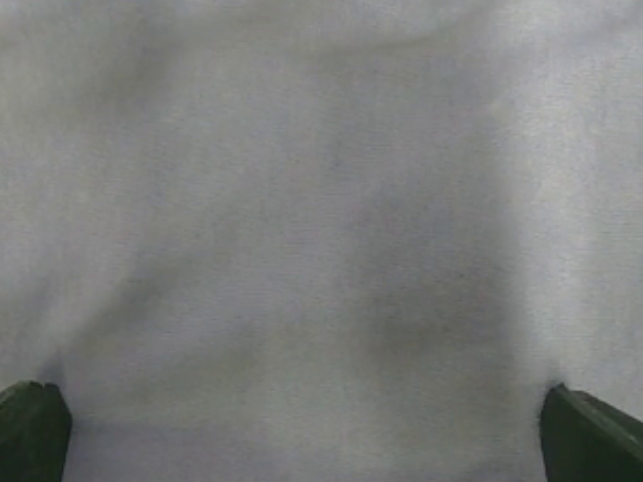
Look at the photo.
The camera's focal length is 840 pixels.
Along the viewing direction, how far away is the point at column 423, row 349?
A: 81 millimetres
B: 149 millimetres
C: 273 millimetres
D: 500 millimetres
B

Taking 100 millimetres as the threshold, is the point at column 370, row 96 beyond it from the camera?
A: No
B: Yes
B

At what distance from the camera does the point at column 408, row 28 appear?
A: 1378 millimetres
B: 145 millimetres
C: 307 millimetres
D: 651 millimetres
B

